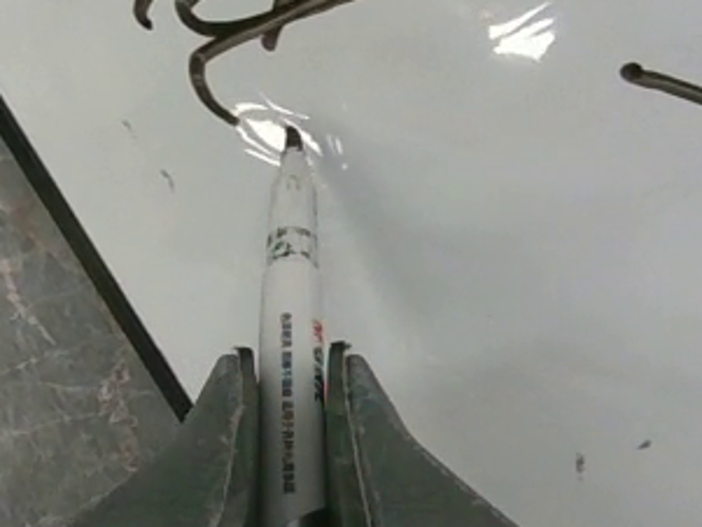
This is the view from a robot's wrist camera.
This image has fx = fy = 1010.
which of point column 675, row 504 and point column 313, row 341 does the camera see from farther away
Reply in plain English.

I think point column 675, row 504.

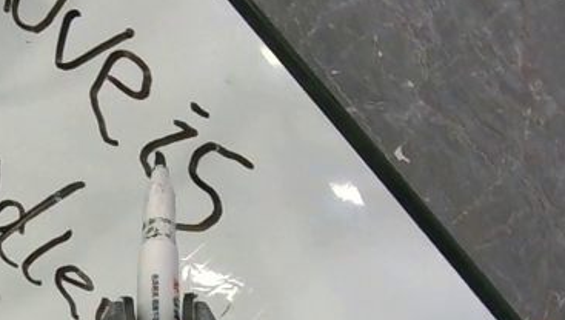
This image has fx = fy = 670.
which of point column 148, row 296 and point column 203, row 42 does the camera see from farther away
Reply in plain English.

I think point column 203, row 42.

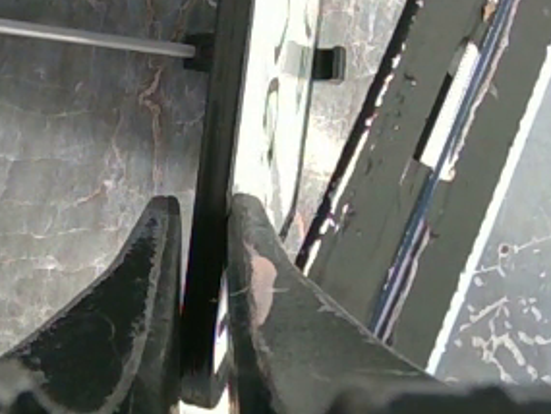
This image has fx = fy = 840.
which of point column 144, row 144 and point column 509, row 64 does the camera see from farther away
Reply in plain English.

I think point column 509, row 64.

